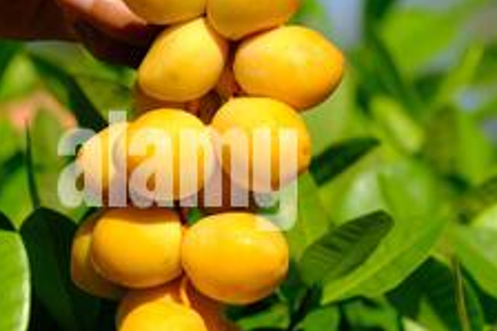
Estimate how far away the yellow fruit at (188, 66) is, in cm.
81.2
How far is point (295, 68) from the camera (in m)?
0.805
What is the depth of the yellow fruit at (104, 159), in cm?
81.3
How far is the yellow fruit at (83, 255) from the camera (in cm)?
85.3
